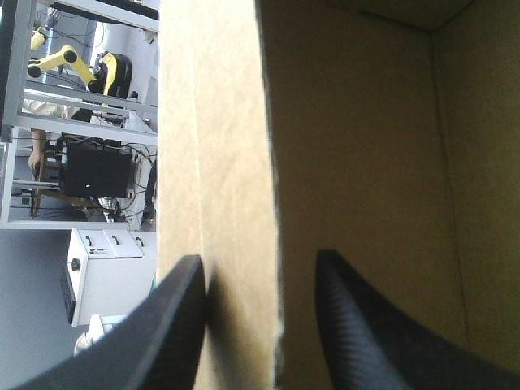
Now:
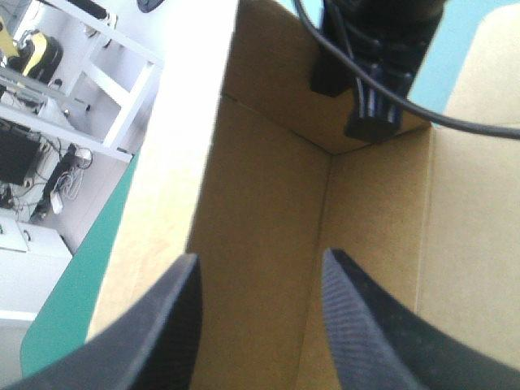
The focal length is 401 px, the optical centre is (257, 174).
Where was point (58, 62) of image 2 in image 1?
[130, 75]
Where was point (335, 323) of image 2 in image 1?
on the gripper
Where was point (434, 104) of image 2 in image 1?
out of view
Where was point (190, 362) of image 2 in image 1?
on the gripper
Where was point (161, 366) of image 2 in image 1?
on the gripper
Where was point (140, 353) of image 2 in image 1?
on the gripper
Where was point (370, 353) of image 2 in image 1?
on the gripper
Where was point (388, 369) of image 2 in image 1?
on the gripper
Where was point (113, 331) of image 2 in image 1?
on the gripper
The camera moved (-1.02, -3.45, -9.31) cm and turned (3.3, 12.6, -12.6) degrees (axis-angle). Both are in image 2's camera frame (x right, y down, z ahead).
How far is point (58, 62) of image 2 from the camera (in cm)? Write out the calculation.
In image 1: (130, 75)
Lens distortion: small
Without the rotation = (130, 75) rotated by (-3.3, -12.6, 12.6) degrees = (53, 54)
Shift in y = 54 − 62 = -8 px, too small to triangulate
Depth ≈ 326.5 cm
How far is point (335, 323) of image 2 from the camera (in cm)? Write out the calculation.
In image 1: it moves with the camera, so can't triangulate
Depth ≈ 10.2 cm
